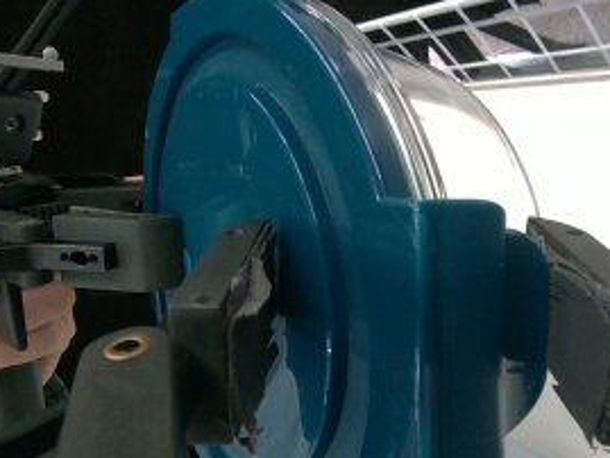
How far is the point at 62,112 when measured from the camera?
1.07m

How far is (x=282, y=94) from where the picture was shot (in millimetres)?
96

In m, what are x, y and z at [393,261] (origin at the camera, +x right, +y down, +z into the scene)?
(0.013, 0.005, 0.071)

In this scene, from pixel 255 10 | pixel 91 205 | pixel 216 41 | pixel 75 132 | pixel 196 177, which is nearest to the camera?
pixel 255 10

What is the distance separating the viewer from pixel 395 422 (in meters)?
0.07

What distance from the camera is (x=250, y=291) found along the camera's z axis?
83 mm

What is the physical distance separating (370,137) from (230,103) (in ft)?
0.20

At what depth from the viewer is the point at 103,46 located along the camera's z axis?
1.09 m

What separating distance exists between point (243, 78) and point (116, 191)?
136 millimetres

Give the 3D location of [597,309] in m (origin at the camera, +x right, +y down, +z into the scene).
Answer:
(0.042, 0.012, 0.066)

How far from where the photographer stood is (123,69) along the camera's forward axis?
3.690 ft

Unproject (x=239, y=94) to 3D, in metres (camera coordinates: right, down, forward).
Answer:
(-0.015, -0.031, 0.117)

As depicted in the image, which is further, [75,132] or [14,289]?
[75,132]

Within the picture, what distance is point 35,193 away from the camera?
0.23 metres

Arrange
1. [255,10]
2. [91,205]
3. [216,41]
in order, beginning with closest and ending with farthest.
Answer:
1. [255,10]
2. [216,41]
3. [91,205]

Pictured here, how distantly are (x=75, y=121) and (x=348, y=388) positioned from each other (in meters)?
1.15

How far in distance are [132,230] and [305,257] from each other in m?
0.09

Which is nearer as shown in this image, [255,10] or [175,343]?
[175,343]

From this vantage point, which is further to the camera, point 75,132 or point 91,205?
point 75,132

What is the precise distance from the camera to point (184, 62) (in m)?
0.15

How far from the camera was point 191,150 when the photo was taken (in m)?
0.17

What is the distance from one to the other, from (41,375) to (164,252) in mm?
145

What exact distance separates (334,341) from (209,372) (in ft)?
0.07
